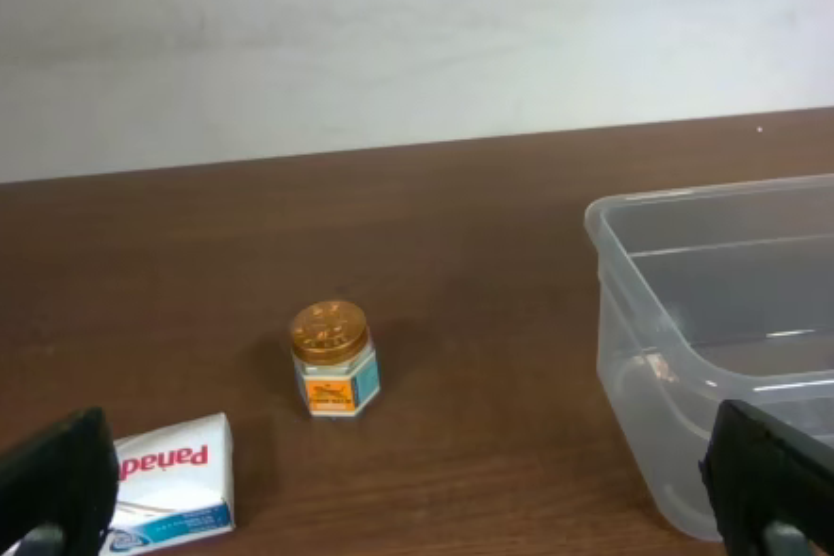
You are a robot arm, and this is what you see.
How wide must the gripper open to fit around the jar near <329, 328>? 1.5 inches
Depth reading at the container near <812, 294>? 12.8 inches
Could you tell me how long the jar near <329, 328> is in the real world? 2.3 inches
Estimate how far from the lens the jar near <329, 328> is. 11.8 inches
